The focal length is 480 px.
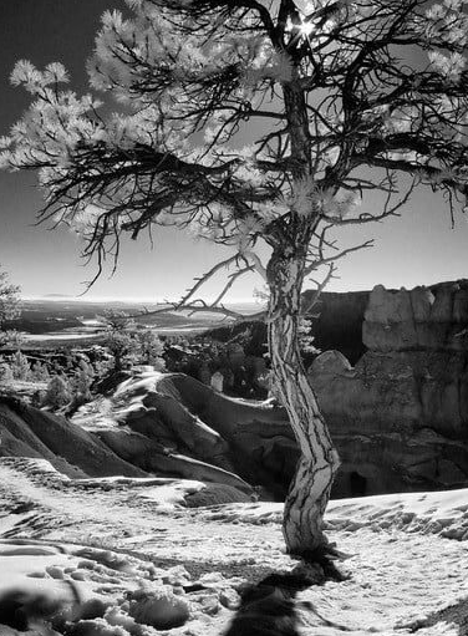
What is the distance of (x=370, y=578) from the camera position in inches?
212

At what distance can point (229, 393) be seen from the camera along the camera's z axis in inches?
1820

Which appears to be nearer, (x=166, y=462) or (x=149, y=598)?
(x=149, y=598)

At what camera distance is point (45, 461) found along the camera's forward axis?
15.7m

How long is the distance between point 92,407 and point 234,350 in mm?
27439

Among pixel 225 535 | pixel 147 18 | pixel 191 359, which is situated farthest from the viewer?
pixel 191 359

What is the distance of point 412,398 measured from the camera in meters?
30.9

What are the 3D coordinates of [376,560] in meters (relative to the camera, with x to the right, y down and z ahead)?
(1.74, 2.92, 5.94)

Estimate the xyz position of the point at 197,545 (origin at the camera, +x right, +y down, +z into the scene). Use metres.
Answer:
(-0.47, 3.09, 6.97)

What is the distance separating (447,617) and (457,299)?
31349mm

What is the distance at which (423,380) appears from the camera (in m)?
31.2

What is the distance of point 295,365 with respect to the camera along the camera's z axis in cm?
630

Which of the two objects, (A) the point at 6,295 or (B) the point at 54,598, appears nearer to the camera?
(B) the point at 54,598

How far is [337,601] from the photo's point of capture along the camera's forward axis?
482 cm

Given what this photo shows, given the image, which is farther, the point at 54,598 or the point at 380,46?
the point at 380,46

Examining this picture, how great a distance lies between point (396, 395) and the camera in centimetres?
3117

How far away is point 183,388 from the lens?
2919 centimetres

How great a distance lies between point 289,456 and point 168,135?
86.6ft

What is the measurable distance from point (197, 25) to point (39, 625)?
19.6 feet

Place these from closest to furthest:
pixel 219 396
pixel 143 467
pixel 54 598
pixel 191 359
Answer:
pixel 54 598 < pixel 143 467 < pixel 219 396 < pixel 191 359

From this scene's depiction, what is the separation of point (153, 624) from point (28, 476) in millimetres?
11865

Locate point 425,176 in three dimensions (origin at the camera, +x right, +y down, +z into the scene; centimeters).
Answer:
(236, -176, 565)

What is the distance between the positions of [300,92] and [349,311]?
66.1 meters
